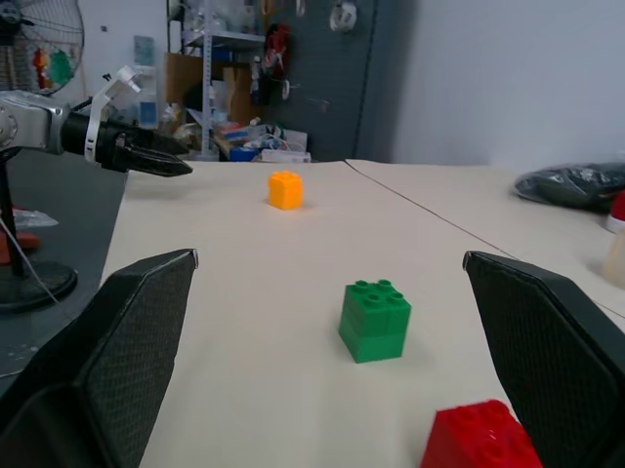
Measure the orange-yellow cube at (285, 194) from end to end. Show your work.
Real size ≈ 4.8 cm
Edge pixels: (285, 171), (285, 209)
Size in the image = 209 - 171 = 38 px
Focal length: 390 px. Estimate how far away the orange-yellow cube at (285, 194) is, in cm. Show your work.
Distance from the camera = focal length × real size / size in the image = 390 × 4.8 / 38 = 49.3 cm
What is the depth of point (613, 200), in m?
0.600
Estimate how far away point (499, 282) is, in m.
0.085
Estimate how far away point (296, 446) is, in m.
0.175
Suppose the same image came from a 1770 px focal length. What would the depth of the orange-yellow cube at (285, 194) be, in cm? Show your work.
Distance from the camera = focal length × real size / size in the image = 1770 × 4.8 / 38 = 223.6 cm
